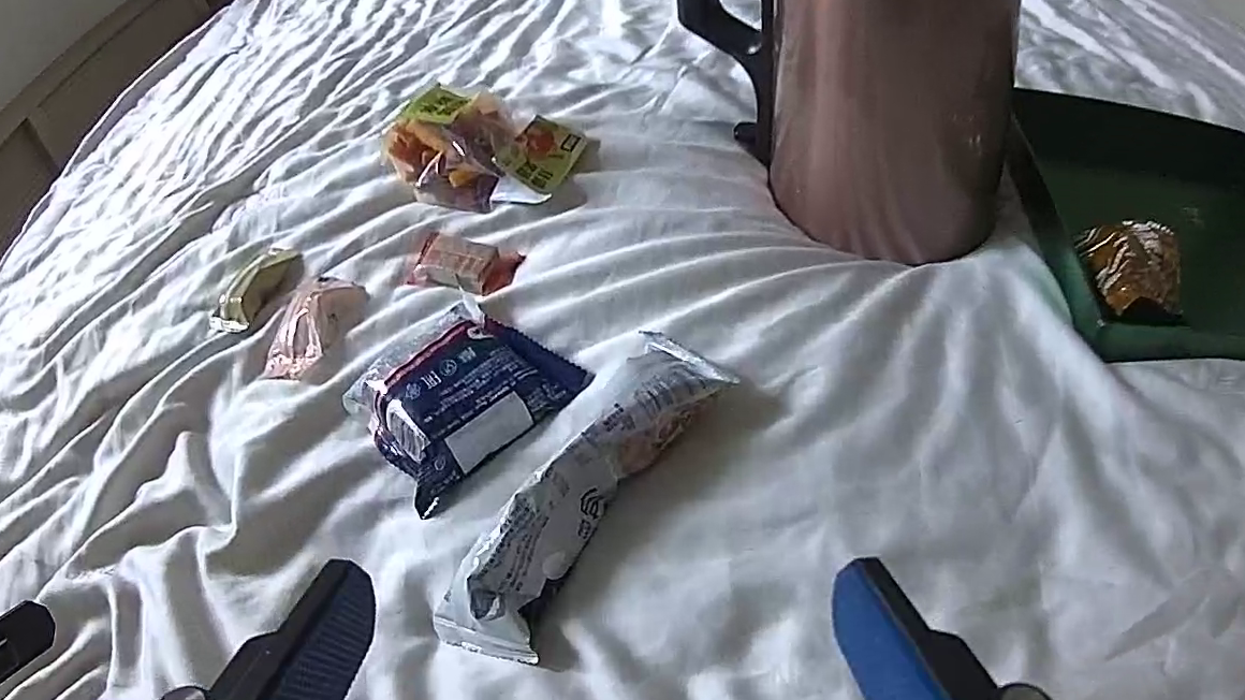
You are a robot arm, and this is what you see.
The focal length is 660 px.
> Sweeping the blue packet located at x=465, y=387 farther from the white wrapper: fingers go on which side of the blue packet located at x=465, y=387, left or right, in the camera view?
Right.
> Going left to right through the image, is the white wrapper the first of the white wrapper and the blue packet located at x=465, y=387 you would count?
No.
